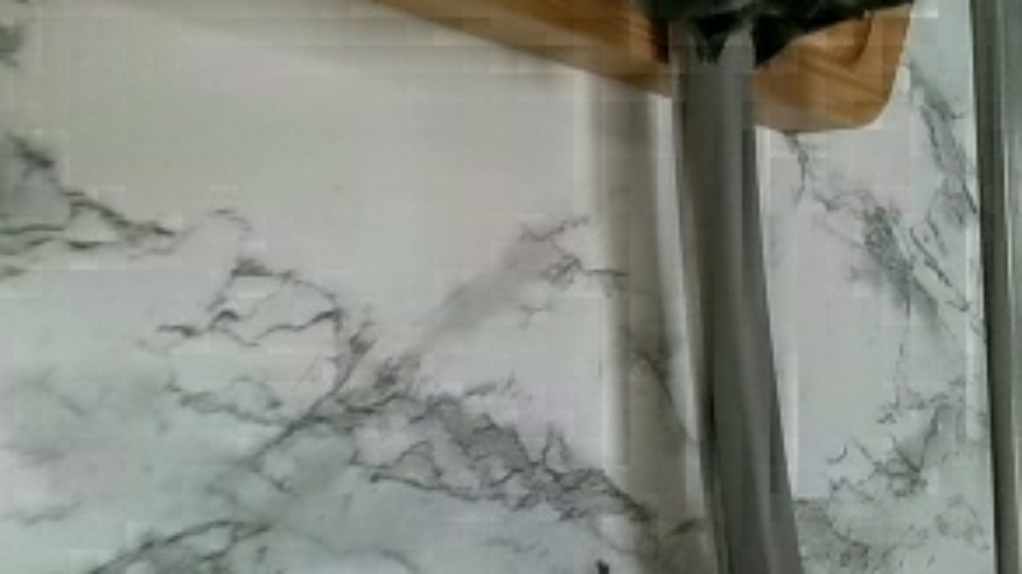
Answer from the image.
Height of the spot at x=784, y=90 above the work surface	2.0 centimetres.
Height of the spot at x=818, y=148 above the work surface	0.0 centimetres.
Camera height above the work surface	18.1 centimetres.
